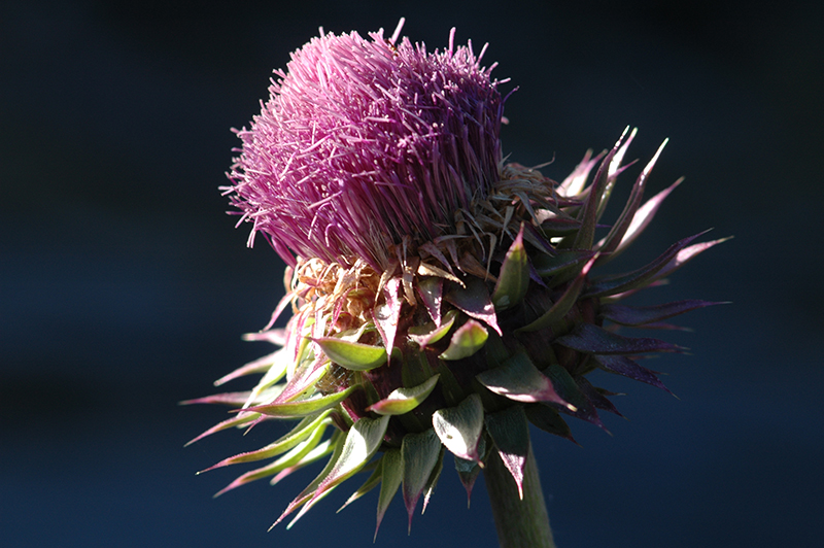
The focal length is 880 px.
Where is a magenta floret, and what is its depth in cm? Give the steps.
Pixel: (367, 147)
Endpoints: (237, 207), (496, 88)
Span in pixels = sqrt((496 - 237)^2 + (207 - 88)^2) = 285 px
True span: about 3.1 cm
Depth = focal length * true span / span in pixels = 880 * 3.1 / 285 = 9.6 cm
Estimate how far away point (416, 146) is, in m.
0.09
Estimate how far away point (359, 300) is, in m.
0.10
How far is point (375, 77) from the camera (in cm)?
9.4
